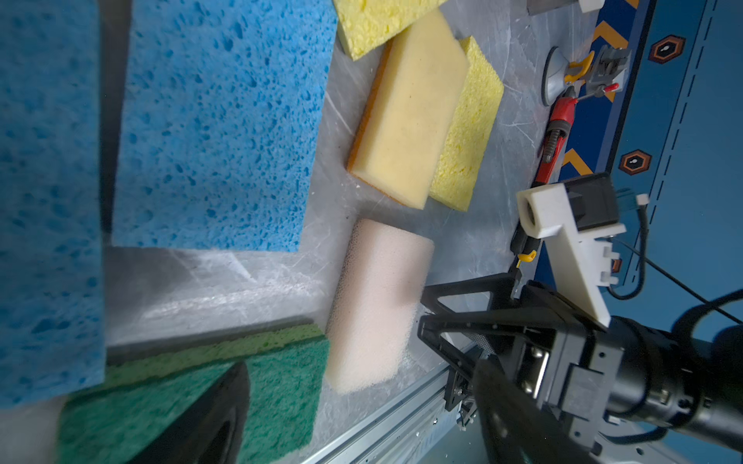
- If a fog effect that thickens with distance were added to this image, which of the yellow foam sponge at column 470, row 128 or the green sponge at column 117, row 416 would stay more clearly visible?
= the green sponge
- Which wording, closer to or farther from, turns 'the green sponge at column 117, row 416 is ___ the lens than the cream-pink sponge at column 388, row 256' into an incorrect statement?
= farther from
- If you rotated the image a half turn, which side of the yellow foam sponge at column 470, row 128 would the green sponge at column 117, row 416 be on, left or right?
= right
- To avoid crossing, the arm entering from the image's left edge should take which object, the yellow foam sponge at column 470, row 128 or the green sponge at column 117, row 416?
= the green sponge
